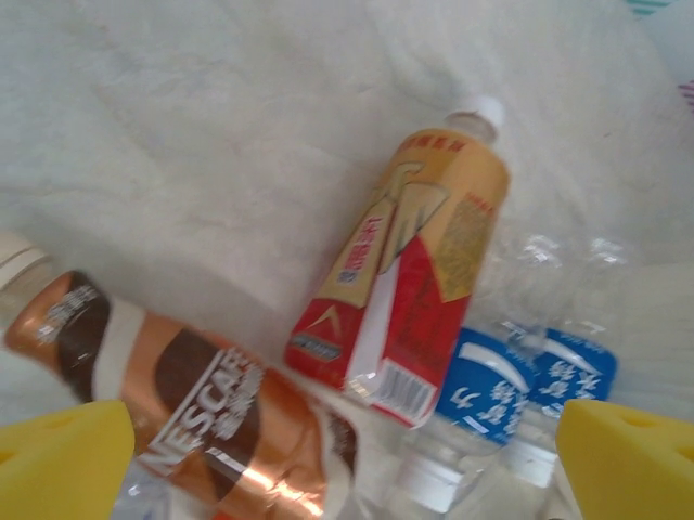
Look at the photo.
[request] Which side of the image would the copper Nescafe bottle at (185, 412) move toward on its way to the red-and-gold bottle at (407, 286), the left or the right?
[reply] right
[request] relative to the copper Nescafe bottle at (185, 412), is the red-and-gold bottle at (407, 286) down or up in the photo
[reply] up
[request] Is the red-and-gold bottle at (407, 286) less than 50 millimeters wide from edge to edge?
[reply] no
